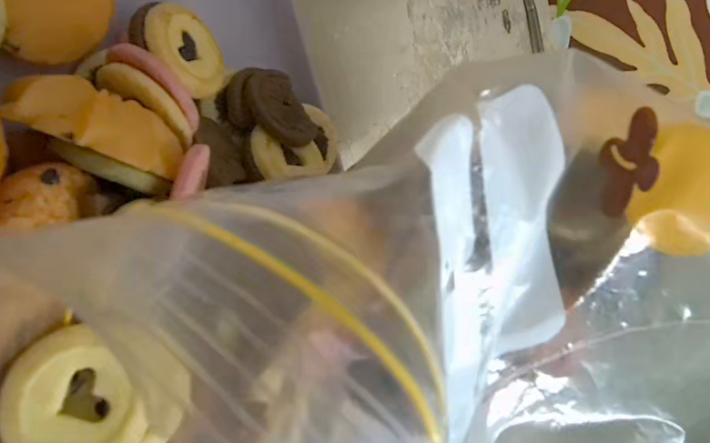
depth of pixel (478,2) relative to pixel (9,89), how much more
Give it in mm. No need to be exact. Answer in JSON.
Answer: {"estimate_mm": 289}
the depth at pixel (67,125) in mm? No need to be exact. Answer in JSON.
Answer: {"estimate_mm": 148}
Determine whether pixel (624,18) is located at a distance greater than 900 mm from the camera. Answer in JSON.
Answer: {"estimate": false}
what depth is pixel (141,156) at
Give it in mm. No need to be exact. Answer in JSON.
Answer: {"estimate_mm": 159}
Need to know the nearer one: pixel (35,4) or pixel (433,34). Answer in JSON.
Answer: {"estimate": "pixel (35,4)"}
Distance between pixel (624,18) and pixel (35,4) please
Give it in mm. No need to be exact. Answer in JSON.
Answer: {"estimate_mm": 604}
